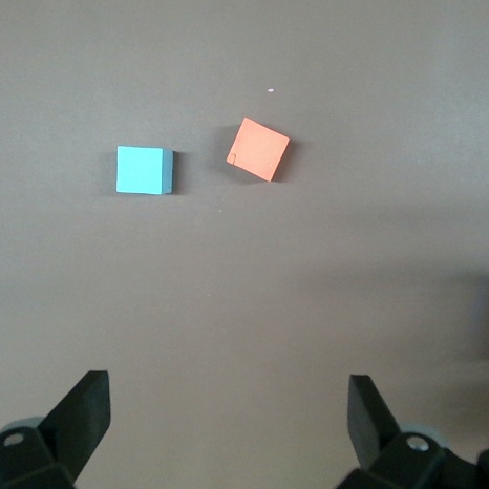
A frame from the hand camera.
If sunlight bounced off a mirror at the blue block @ (143, 168) and landed on the orange block @ (257, 148), which way in the frame would the reflected light travel, left or right?
(a) right
(b) left
a
Sliding the blue block @ (143, 168) straight sideways out of the frame, which way is the longer trip, left or right?
(a) left
(b) right
b
